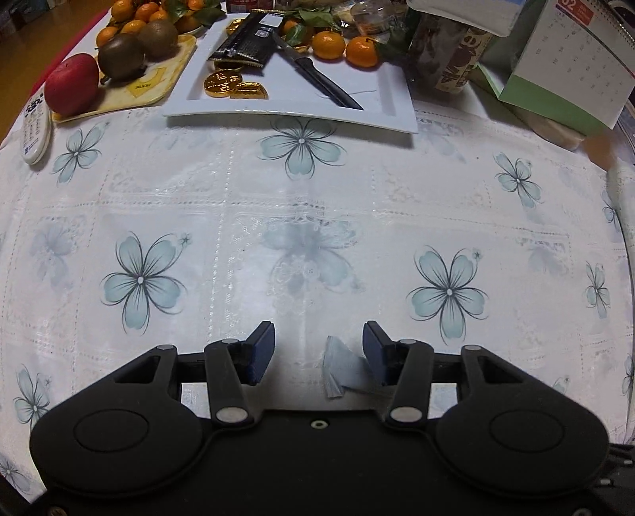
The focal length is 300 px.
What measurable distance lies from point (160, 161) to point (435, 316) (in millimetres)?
273

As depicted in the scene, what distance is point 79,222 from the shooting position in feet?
0.67

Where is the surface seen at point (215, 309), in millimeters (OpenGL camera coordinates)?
(-75, -36, -200)

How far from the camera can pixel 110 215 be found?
0.21 m

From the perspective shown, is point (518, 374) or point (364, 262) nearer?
point (518, 374)

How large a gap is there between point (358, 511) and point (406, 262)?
0.21m

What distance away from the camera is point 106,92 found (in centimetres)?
25.0

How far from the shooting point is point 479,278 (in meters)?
0.23

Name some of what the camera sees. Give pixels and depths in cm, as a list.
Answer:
- flowered tablecloth [301,222]: 22.7 cm
- white tray [381,99]: 27.7 cm
- black packet [248,42]: 26.0 cm
- pale wrapped snack [341,366]: 19.7 cm
- black-handled knife [317,79]: 26.4 cm

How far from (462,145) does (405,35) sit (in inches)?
6.01

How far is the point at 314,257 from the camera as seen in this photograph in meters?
0.22

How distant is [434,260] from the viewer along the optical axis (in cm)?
23.3

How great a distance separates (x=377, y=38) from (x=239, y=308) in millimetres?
330

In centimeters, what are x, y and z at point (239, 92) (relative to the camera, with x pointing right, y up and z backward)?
(-7.8, 16.1, -24.3)

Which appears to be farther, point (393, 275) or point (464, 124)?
point (464, 124)

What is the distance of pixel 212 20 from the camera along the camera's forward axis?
0.928 ft

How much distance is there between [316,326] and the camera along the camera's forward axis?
205mm

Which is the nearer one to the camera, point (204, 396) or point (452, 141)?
point (204, 396)
